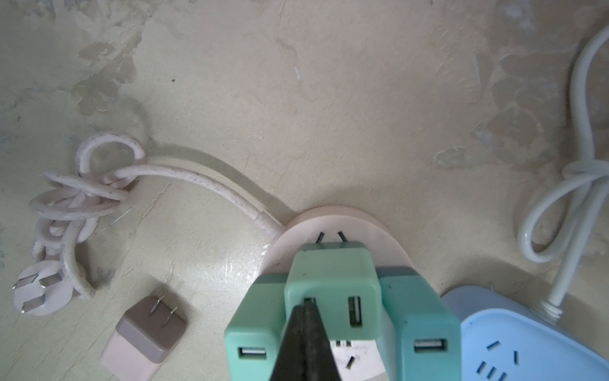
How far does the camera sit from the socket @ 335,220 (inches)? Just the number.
5.4
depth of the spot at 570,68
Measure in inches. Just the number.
5.6
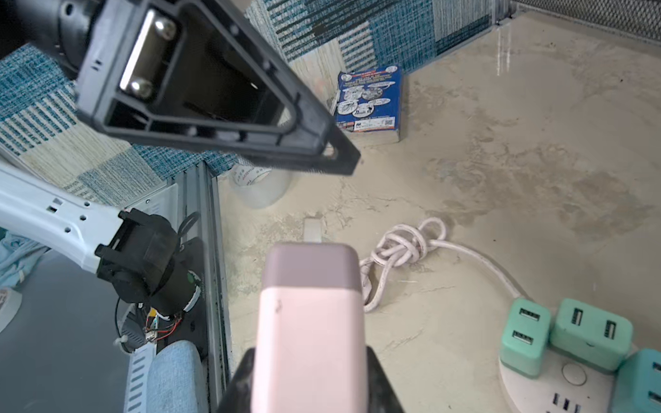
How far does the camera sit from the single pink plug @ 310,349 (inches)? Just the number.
3.0
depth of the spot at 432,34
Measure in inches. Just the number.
27.6
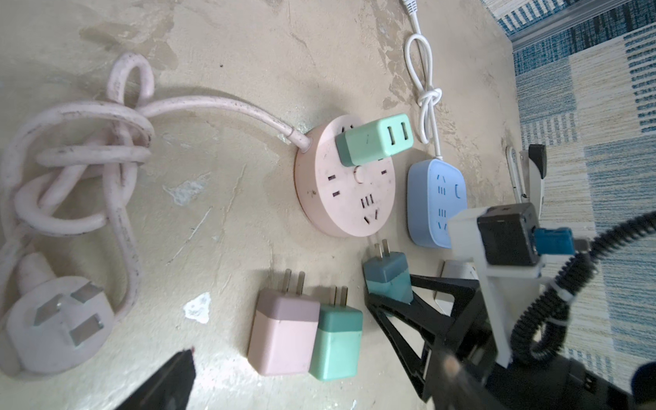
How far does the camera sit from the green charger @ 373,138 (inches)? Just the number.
7.2
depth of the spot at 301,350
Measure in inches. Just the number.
7.2
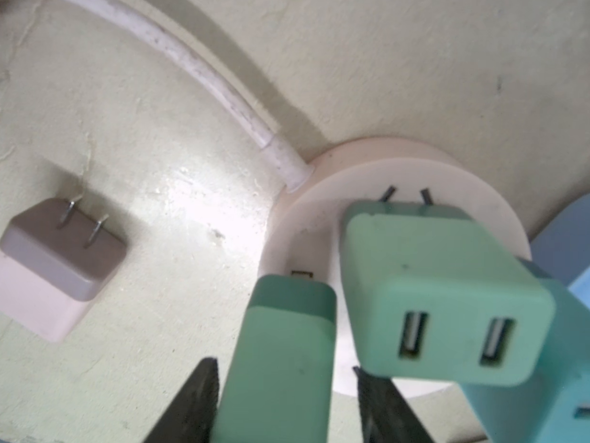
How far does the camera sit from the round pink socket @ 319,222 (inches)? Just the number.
4.4
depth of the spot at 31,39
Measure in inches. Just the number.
4.7
